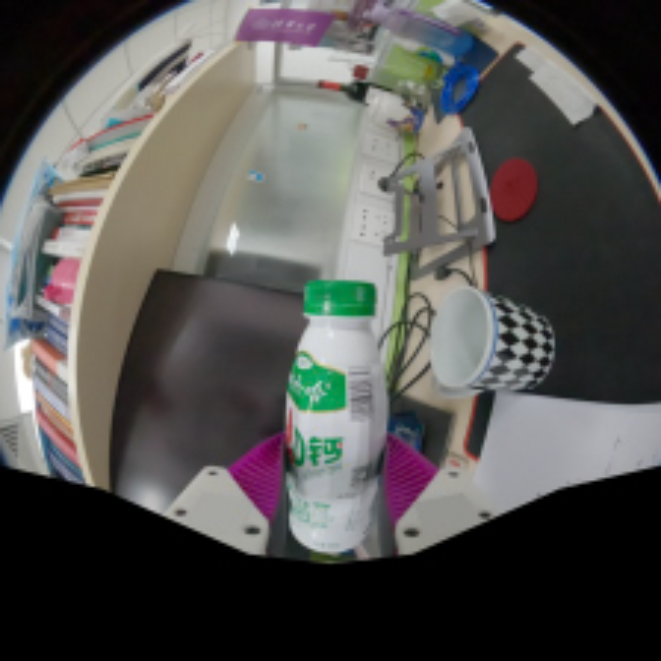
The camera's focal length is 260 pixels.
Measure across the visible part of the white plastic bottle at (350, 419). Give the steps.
Physical size ≈ 4.6 cm
Opposite edges: (287, 419), (388, 419)
Apparent size = 388 - 287 = 101 px
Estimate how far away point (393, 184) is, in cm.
42.4
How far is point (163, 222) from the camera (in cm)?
34.4
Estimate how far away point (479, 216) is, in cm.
26.3
